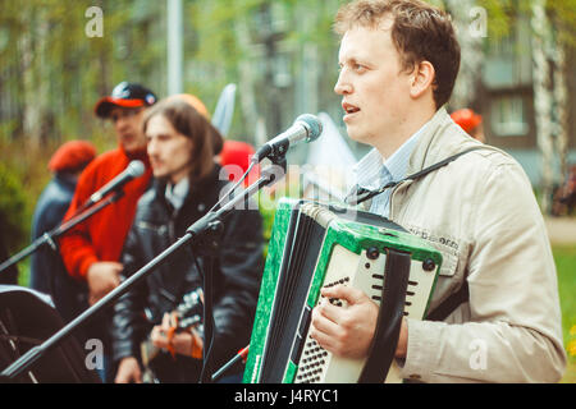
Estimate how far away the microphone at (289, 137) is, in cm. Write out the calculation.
Edges: (257, 162), (316, 115)
Actual size across the line of sight: about 25.5 cm
Size in pixels = sqrt((316 - 257)^2 + (162 - 115)^2) = 75 px
Focal length: about 650 px
Distance = focal length * actual size / size in pixels = 650 * 25.5 / 75 = 221.0 cm
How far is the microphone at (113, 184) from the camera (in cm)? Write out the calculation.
Edges: (85, 204), (144, 165)
Actual size across the line of sight: about 39.8 cm
Size in pixels = sqrt((144 - 85)^2 + (204 - 165)^2) = 71 px
Distance = focal length * actual size / size in pixels = 650 * 39.8 / 71 = 364.4 cm
